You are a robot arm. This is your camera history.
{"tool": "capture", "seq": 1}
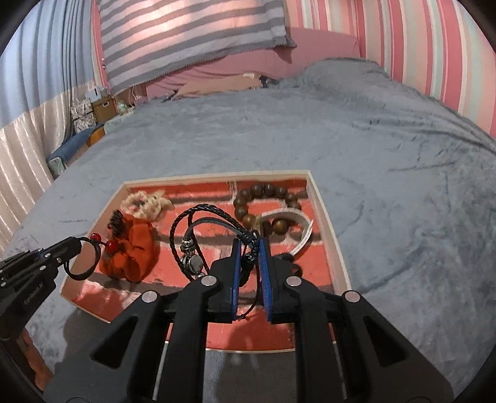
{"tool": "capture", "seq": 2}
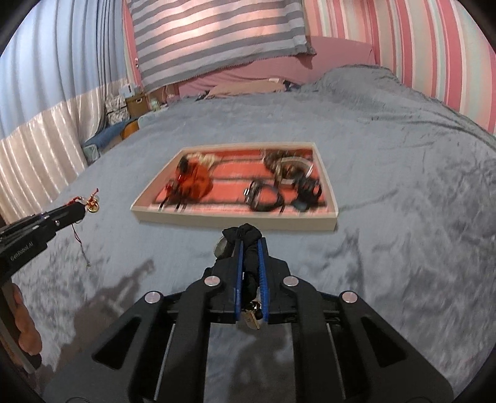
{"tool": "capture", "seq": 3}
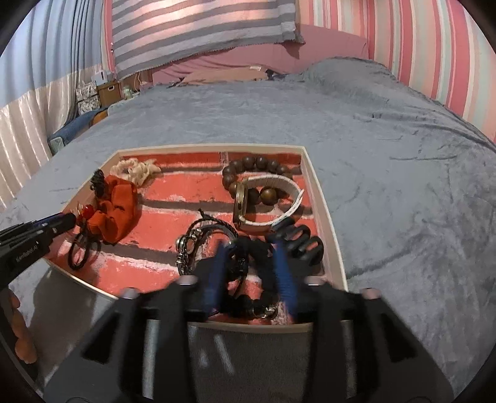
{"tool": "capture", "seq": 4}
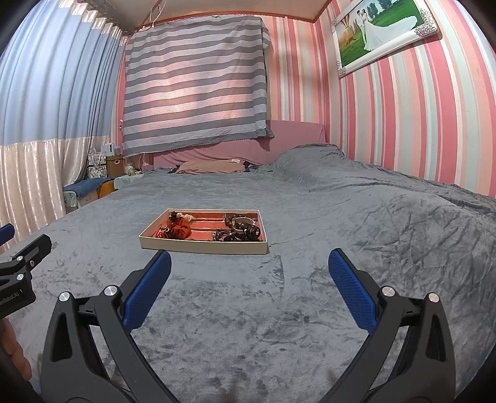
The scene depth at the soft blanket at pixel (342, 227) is 52 cm.
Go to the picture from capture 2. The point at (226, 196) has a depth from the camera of 34 cm.
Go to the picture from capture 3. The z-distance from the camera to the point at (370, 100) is 51 cm.
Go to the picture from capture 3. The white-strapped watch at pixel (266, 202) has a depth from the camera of 22 cm.
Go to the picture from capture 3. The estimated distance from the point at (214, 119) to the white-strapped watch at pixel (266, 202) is 34 cm.
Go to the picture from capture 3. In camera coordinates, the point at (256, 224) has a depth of 18 cm.
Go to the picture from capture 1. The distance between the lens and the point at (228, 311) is 6 cm.
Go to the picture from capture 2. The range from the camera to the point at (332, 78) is 118 cm.
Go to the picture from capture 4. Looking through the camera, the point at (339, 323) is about 23 cm away.
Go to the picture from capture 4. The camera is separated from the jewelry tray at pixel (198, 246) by 44 cm.
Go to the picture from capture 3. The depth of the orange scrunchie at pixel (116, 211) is 19 cm.
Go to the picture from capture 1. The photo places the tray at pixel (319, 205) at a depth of 23 cm.
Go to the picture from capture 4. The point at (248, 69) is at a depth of 178 cm.
